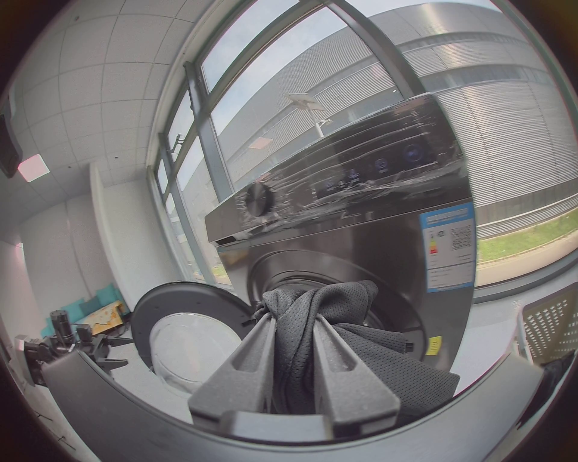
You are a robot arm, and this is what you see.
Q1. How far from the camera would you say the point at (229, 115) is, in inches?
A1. The point at (229, 115) sits about 45.4 in away.

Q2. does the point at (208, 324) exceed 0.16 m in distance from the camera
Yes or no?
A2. Yes

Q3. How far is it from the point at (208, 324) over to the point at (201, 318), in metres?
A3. It's about 0.029 m.

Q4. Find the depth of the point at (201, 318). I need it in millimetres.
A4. 376 mm, roughly.

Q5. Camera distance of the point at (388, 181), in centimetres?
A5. I'd say 14.9 cm.

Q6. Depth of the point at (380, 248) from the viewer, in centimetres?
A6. Somewhere near 18.4 cm.

